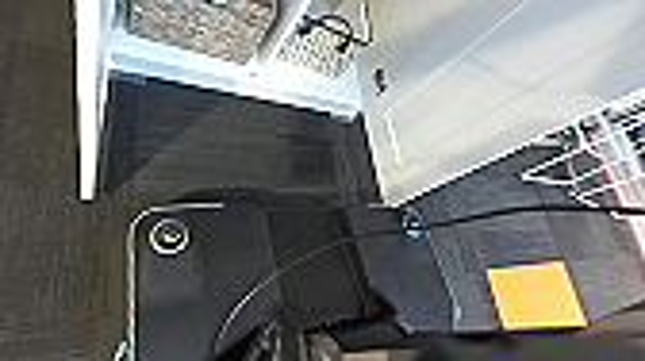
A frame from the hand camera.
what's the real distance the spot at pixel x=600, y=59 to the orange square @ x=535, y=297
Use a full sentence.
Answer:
A string stretched from the spot at pixel x=600, y=59 to the orange square @ x=535, y=297 would measure 1.125 meters.
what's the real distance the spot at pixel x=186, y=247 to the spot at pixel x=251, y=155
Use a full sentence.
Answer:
A string stretched from the spot at pixel x=186, y=247 to the spot at pixel x=251, y=155 would measure 0.495 meters.
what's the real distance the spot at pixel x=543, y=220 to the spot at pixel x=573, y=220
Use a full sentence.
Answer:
A string stretched from the spot at pixel x=543, y=220 to the spot at pixel x=573, y=220 would measure 0.321 meters.
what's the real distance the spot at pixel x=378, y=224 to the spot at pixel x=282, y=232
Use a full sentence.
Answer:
A string stretched from the spot at pixel x=378, y=224 to the spot at pixel x=282, y=232 would measure 0.226 meters.
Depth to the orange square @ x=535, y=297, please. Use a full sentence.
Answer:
In camera coordinates, the orange square @ x=535, y=297 has a depth of 1.419 meters.
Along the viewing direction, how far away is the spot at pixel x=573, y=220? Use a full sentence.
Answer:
Judging by eye, the spot at pixel x=573, y=220 is 1.842 meters from the camera.
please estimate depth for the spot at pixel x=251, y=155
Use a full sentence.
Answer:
The spot at pixel x=251, y=155 sits 0.997 meters from the camera.
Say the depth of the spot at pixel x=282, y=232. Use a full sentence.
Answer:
From the lens, the spot at pixel x=282, y=232 is about 0.694 meters away.
